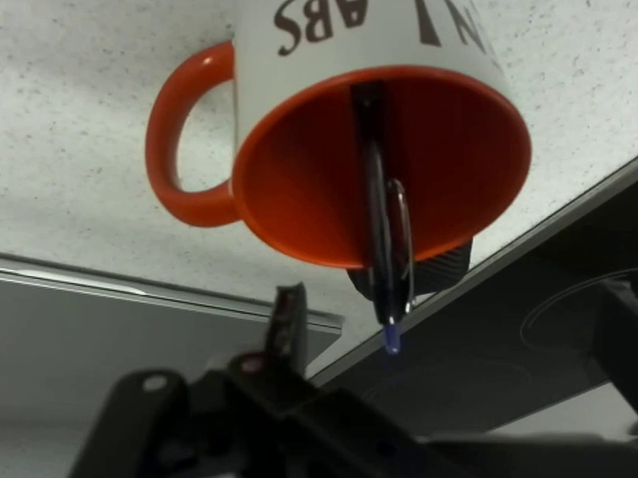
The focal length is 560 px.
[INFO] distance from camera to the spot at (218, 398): 11.4 centimeters
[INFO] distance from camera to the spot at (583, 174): 29.9 centimeters
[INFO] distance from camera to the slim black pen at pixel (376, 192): 16.4 centimeters
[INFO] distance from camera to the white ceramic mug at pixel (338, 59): 12.9 centimeters
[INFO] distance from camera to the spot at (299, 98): 12.9 centimeters
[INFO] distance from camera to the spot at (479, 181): 16.5 centimeters
